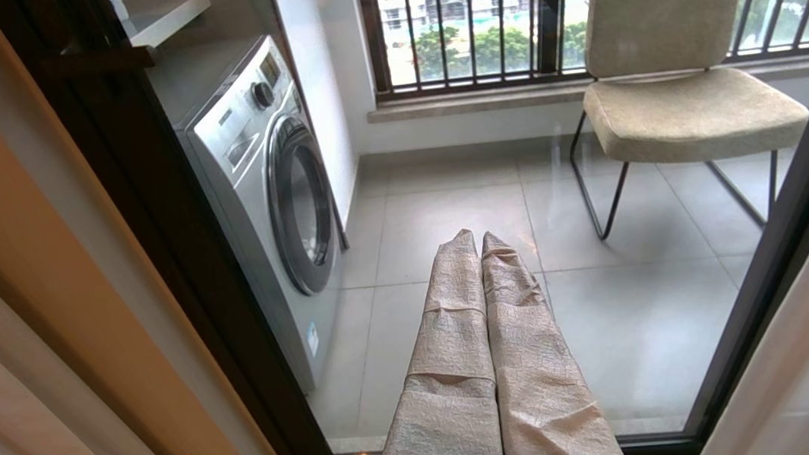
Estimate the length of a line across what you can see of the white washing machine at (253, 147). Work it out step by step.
Real size ≈ 76.2 cm
Endpoints: (204, 44), (334, 314)
Size in pixels = √((334 − 204)² + (314 − 44)²) = 300 px
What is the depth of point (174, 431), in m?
0.840
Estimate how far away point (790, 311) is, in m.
0.645
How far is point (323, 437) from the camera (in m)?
1.056
